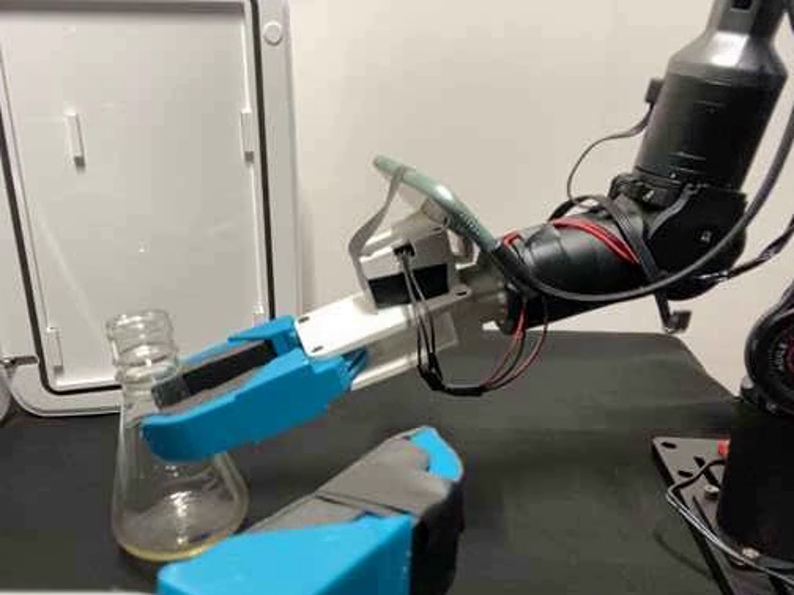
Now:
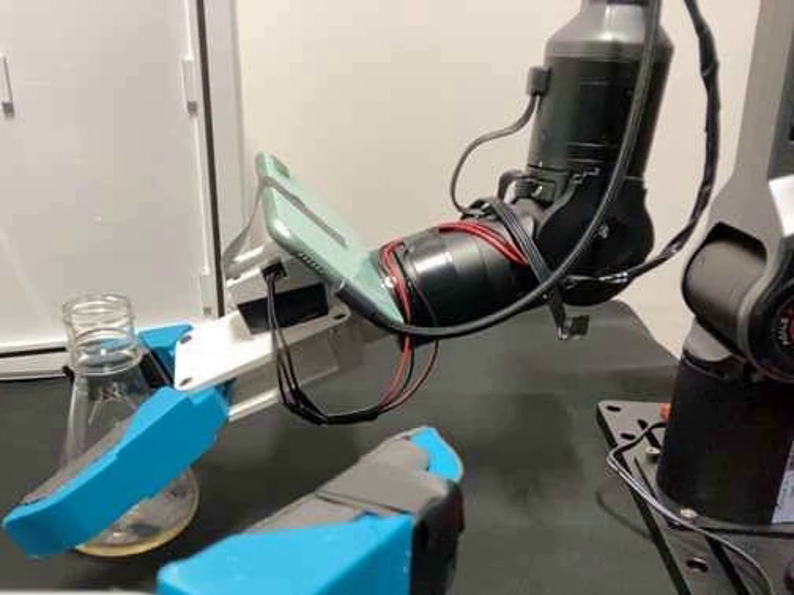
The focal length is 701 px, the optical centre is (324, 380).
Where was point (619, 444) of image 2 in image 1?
[677, 481]
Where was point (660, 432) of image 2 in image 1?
[719, 469]
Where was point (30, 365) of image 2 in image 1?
[93, 402]
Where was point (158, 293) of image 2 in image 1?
[214, 332]
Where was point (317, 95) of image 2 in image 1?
[366, 141]
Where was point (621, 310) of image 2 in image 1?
[676, 346]
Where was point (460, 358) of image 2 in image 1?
[511, 394]
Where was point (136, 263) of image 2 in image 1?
[194, 304]
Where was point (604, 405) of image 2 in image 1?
[659, 441]
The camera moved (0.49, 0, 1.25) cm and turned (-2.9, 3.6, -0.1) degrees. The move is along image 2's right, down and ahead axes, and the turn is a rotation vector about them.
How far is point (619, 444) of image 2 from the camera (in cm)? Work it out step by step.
In image 1: (677, 481)
Lens distortion: small
Without the rotation = (677, 481) rotated by (2.9, -3.6, 0.1) degrees = (621, 443)
Shift in x = 621 - 619 = 2 px, too small to triangulate
Estimated depth ~ 47.2 cm
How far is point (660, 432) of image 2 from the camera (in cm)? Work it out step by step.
In image 1: (719, 469)
Lens distortion: small
Without the rotation = (719, 469) rotated by (2.9, -3.6, 0.1) degrees = (661, 431)
Shift in x = 661 - 660 = 1 px, too small to triangulate
Estimated depth ~ 48.0 cm
